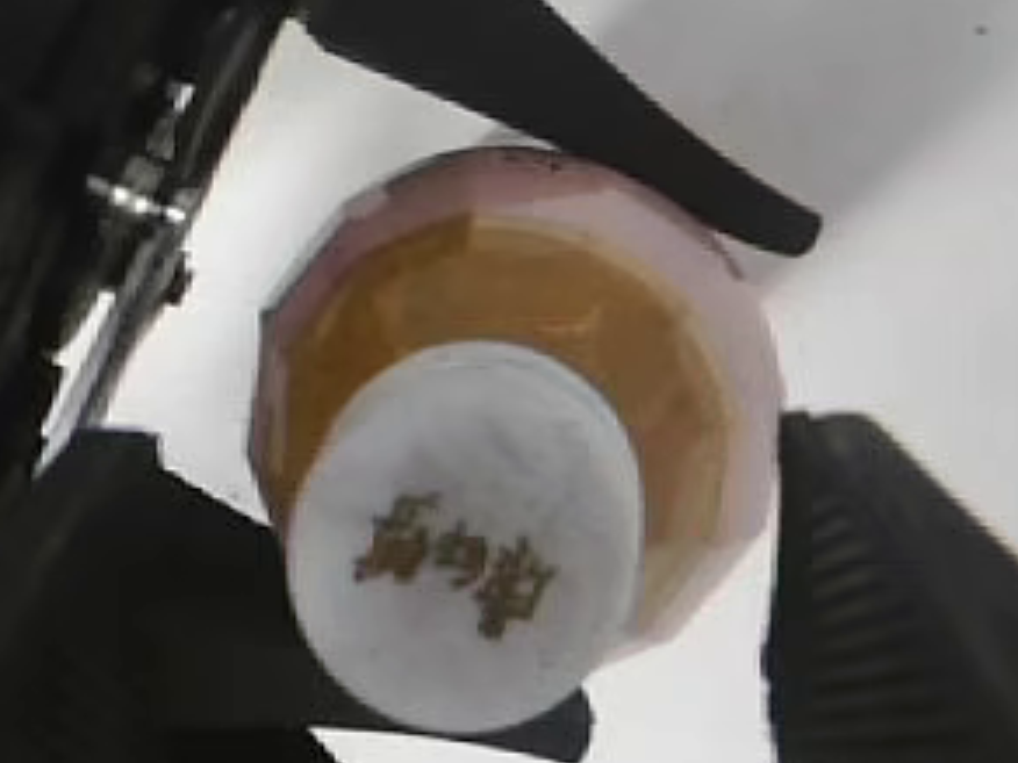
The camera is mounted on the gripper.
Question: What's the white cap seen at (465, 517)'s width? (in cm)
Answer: 2.9

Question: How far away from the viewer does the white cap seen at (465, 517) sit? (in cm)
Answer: 14.1

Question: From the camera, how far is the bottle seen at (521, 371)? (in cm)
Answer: 15.0

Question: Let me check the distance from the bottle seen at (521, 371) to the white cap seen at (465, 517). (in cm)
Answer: 1.5

